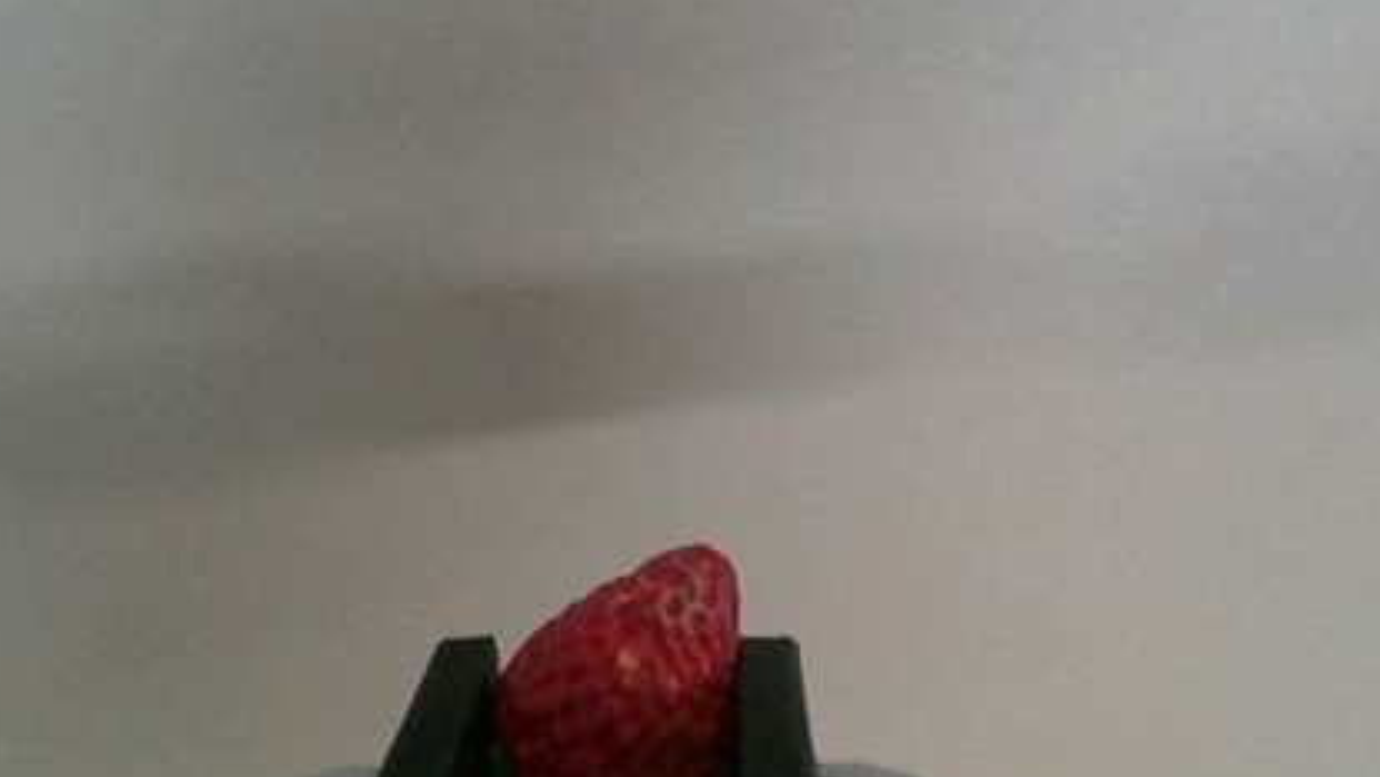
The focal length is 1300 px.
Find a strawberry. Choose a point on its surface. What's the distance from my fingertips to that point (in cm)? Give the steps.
Where the fingertips would meet: pixel (616, 705), depth: about 16.4 cm
Strawberry: pixel (618, 735), depth: about 13.9 cm
Forward = object depth - fingertip depth = 13.9 - 16.4 = -2.5 cm
Right of the fingertips: about 0.2 cm
Down from the fingertips: about -0.6 cm
Total distance = sqrt(forward^2 + right^2 + down^2) = sqrt((-2.5)^2 + 0.2^2 + (-0.6)^2) = 2.6 cm
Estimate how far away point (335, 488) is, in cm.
28.6
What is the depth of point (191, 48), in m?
0.24
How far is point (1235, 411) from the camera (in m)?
0.28
